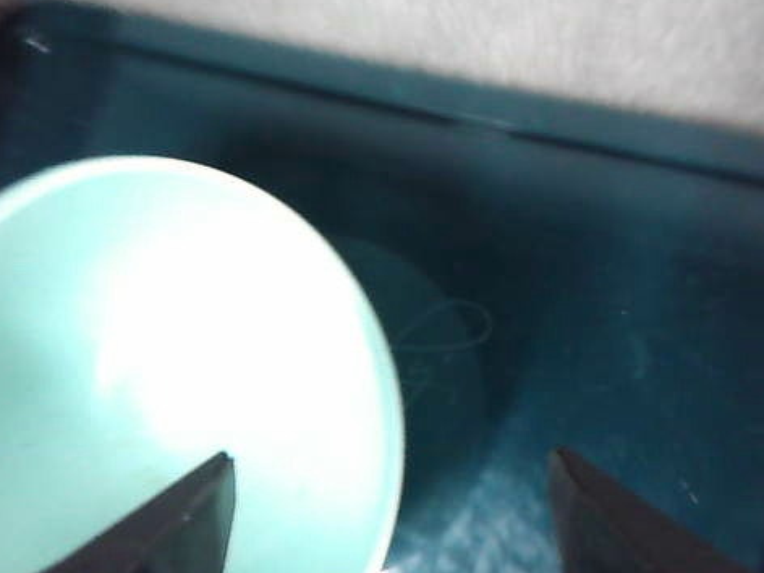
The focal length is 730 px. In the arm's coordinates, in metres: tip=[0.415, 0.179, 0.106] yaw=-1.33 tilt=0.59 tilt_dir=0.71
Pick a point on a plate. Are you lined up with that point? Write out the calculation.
Plate: pixel (149, 382)
Going straight down, the gripper lands at: (409, 469)
Error right in the image ≈ -0.086 m
Error up in the image ≈ 0.017 m
Image right, in the arm's axes = (cos(yaw), sin(yaw)) = (cos(-1.33), sin(-1.33)) = (0.238, -0.971)
Image up, in the arm's axes = (-sin(yaw), cos(yaw)) = (0.971, 0.238)
Move = error right · image right + error up · image up = -0.086 · (0.238, -0.971) + 0.017 · (0.971, 0.238) = (-0.004, 0.088) m
Target = tip + move = (0.415, 0.179) + (-0.004, 0.088) = (0.411, 0.267) m
Distance to move = √((-0.004)² + 0.088²) = 0.088 m
Lined up (within 0.02 m)? 0.088 ≥ 0.02, so no
